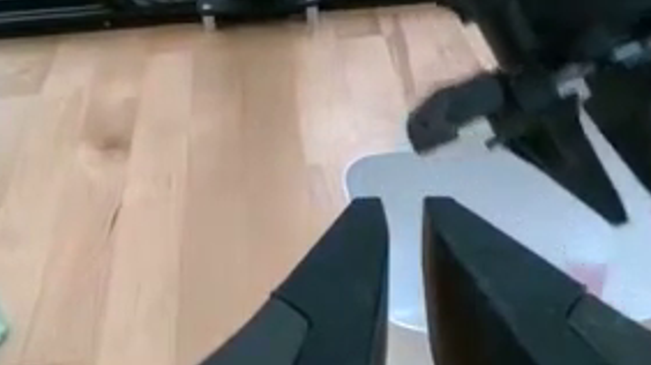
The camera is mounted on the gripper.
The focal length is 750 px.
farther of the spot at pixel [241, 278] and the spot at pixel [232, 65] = the spot at pixel [232, 65]
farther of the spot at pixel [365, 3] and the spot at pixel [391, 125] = the spot at pixel [365, 3]
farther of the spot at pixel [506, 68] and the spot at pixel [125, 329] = the spot at pixel [125, 329]
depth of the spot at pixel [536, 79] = 14.3 inches
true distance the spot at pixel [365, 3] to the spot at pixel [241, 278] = 15.2 inches
